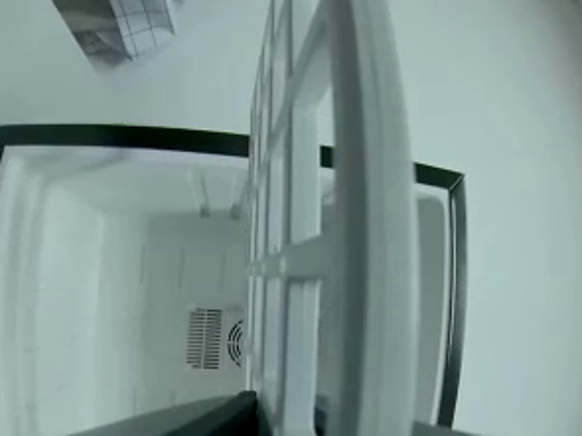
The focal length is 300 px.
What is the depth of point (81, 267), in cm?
36.9
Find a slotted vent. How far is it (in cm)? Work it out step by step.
Location: (206, 320)
Opposite edges: (202, 370), (205, 308)
Apparent span = √((205 − 202)² + (370 − 308)²) = 62 px
Real span ≈ 9.2 cm
Depth = focal length × real span / apparent span = 300 × 9.2 / 62 = 44.5 cm
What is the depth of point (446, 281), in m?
0.253
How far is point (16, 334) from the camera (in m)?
0.245
